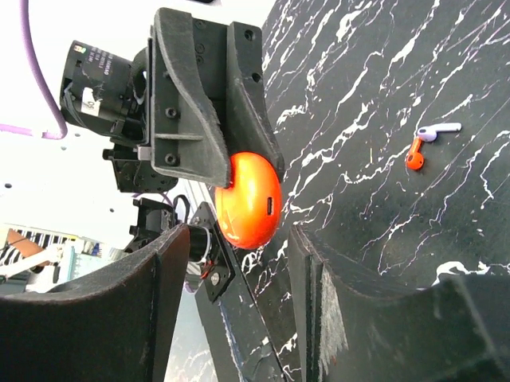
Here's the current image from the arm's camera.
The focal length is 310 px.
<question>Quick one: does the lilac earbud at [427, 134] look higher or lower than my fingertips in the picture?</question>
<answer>The lilac earbud at [427, 134] is higher in the picture.</answer>
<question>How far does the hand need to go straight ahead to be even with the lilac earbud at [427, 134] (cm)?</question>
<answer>Still 12.8 cm.</answer>
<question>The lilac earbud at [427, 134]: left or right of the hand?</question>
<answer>Right, judging by the image.</answer>
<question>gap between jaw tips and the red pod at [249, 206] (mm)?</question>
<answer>Approximately 13 mm.</answer>
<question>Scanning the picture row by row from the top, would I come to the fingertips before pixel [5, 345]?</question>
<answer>Yes.</answer>
